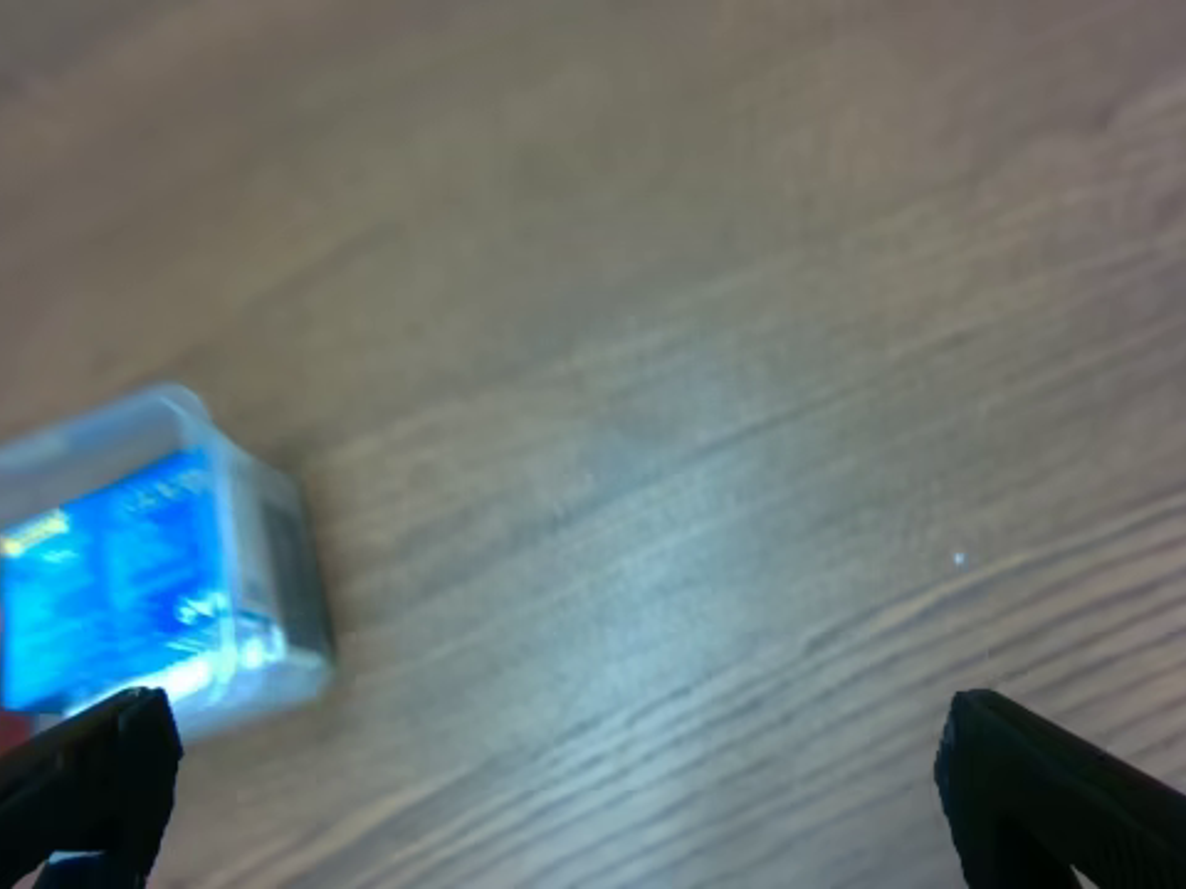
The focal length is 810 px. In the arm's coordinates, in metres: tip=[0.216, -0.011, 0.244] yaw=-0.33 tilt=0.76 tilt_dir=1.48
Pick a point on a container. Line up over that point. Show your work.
Container: pixel (77, 569)
Where the gripper would land: (680, 706)
Gap right in the image ≈ -0.246 m
Gap up in the image ≈ 0.052 m
Image right, in the arm's axes = (cos(yaw), sin(yaw)) = (cos(-0.33), sin(-0.33)) = (0.946, -0.324)
Image up, in the arm's axes = (-sin(yaw), cos(yaw)) = (0.324, 0.946)
Move = gap right × image right + gap up × image up = -0.246 × (0.946, -0.324) + 0.052 × (0.324, 0.946) = (-0.216, 0.129) m
Target = tip + move = (0.216, -0.011) + (-0.216, 0.129) = (0.000, 0.118) m
Length of the move = √((-0.216)² + 0.129²) = 0.252 m
Lined up already (within 0.02 m)? 0.252 ≥ 0.02, so no
